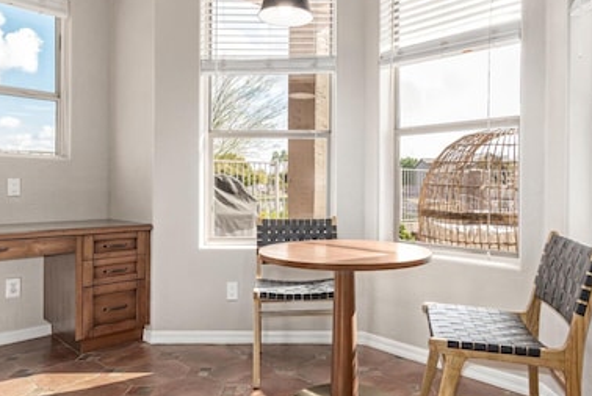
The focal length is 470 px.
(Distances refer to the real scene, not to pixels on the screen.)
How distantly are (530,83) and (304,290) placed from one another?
64.6 inches

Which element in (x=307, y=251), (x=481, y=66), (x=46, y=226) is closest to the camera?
(x=307, y=251)

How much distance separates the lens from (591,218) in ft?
7.05

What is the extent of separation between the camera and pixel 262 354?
3.10 m

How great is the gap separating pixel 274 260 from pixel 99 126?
238 cm

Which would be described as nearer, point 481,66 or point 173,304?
point 481,66

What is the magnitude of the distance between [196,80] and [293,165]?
90 cm

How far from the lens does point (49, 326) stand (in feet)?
11.6

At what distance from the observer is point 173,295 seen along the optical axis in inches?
131

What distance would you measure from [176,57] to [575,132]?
2.54m

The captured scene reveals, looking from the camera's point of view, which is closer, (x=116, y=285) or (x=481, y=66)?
(x=481, y=66)

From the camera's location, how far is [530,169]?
2.42 m

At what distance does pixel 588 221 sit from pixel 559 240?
0.84ft

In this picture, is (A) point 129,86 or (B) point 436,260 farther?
(A) point 129,86

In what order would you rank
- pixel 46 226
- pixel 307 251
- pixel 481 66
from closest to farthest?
pixel 307 251 → pixel 481 66 → pixel 46 226

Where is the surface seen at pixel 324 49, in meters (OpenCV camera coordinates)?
(0.21, -1.05, 3.28)

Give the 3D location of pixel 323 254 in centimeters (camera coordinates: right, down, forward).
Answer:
(13, 26, 215)

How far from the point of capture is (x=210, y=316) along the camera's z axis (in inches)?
131

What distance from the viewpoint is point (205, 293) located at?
3333 mm

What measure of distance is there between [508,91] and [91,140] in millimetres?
3013

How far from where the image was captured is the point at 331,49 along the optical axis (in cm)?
325

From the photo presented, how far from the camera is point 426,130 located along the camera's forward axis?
2947mm

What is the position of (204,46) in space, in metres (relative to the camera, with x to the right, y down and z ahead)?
(-0.64, -1.08, 3.34)
